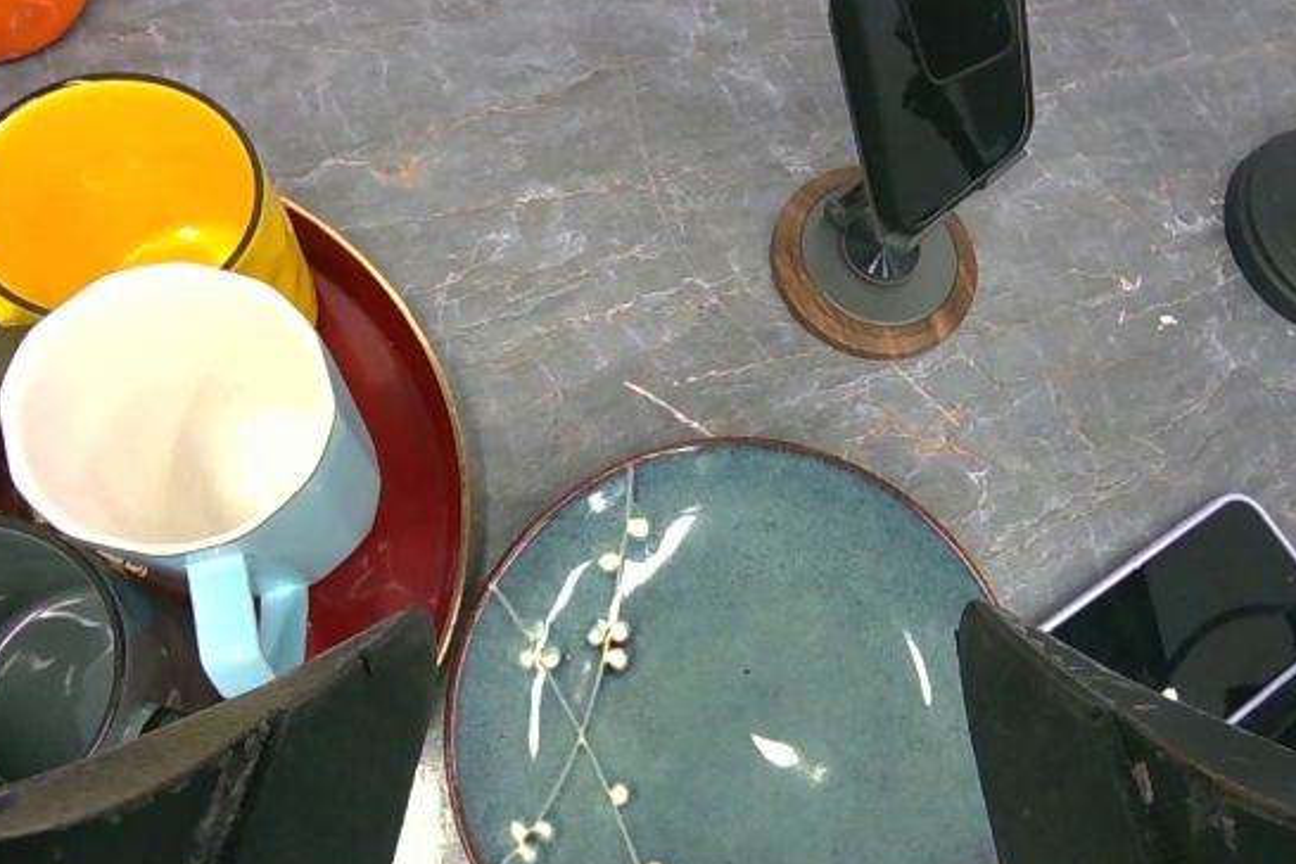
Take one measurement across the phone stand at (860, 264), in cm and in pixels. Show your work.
Physical size ≈ 9.2 cm
Edge pixels: (776, 224), (964, 314)
Size in the image = √((964 - 776)² + (314 - 224)²) = 208 px
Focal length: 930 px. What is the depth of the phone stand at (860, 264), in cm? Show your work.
Depth = focal length × physical size / size in the image = 930 × 9.2 / 208 = 41.1 cm
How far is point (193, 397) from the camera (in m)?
0.244
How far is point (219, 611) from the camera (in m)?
0.242
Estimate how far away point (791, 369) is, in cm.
39.8
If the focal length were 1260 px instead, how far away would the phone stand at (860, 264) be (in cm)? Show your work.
Depth = focal length × physical size / size in the image = 1260 × 9.2 / 208 = 55.7 cm
